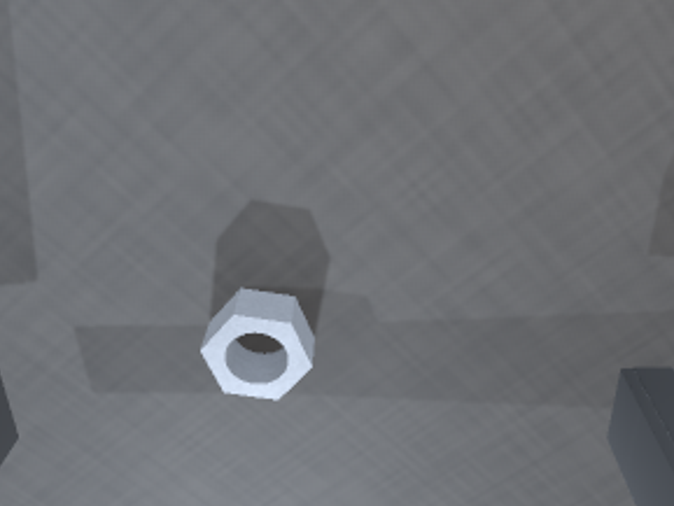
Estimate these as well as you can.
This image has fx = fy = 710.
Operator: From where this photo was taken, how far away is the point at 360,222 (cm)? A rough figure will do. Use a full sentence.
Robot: From where the picture was taken, the point at 360,222 is about 11 centimeters away.
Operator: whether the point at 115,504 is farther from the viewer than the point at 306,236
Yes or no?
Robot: yes
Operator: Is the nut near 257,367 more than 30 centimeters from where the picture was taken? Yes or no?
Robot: no
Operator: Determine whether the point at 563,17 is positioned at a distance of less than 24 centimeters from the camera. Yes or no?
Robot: yes
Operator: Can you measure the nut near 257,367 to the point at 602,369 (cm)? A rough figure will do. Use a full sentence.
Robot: From the nut near 257,367 to the point at 602,369 it is 6 centimeters.
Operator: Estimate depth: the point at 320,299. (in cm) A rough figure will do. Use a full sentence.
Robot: As far as I can tell, the point at 320,299 is 12 centimeters from the camera.
